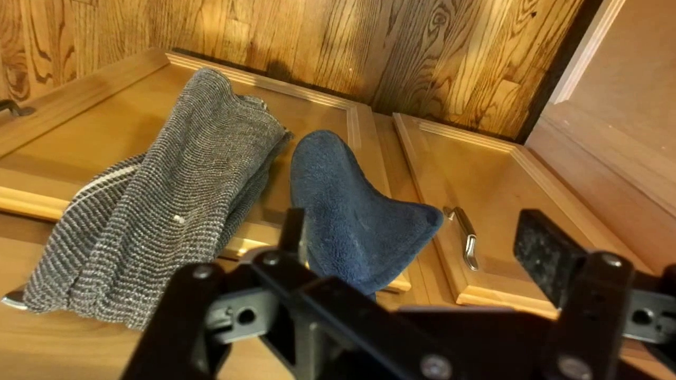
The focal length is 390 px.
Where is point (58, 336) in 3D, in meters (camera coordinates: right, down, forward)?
(-0.173, 0.090, 0.239)

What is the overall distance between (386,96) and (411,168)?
1.389 ft

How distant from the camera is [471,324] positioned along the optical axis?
91mm

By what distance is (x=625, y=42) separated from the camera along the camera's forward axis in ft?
2.28

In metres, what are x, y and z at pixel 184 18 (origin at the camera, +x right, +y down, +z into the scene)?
(-0.375, -0.418, 0.937)

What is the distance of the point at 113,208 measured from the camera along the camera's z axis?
0.29m

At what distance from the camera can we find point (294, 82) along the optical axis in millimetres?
1013

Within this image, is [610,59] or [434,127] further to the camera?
[434,127]

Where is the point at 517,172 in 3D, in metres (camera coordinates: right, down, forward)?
(0.354, -0.036, 0.772)

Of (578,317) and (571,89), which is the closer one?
(578,317)

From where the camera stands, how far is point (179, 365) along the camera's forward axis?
0.08 m

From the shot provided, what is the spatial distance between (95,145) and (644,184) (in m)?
0.77

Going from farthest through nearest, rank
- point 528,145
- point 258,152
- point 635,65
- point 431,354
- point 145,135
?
point 528,145 > point 635,65 > point 145,135 > point 258,152 > point 431,354

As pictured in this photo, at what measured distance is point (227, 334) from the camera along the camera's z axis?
0.371 ft

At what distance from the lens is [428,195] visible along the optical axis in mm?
567

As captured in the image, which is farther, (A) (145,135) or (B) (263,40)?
(B) (263,40)

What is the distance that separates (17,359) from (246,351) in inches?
5.12

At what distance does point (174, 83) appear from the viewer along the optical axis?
0.72m

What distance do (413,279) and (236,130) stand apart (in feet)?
0.82

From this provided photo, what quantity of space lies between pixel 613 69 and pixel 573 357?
823 mm

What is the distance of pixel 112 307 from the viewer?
0.785 ft

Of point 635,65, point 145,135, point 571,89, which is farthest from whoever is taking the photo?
point 571,89

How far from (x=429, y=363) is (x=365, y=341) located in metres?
0.01
